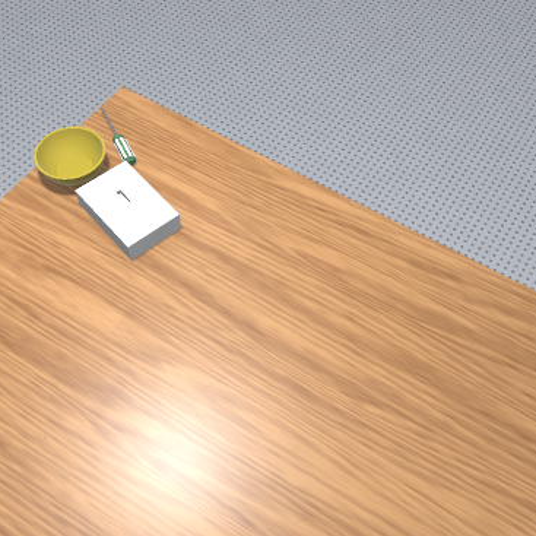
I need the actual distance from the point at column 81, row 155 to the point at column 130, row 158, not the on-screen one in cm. 7
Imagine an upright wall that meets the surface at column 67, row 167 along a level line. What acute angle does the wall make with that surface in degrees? 89
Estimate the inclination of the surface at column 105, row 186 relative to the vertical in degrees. 90
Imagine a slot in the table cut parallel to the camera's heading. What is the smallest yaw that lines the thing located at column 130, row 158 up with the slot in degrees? 28
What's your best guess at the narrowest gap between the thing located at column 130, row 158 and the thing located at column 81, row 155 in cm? 2
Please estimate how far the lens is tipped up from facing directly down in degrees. 34
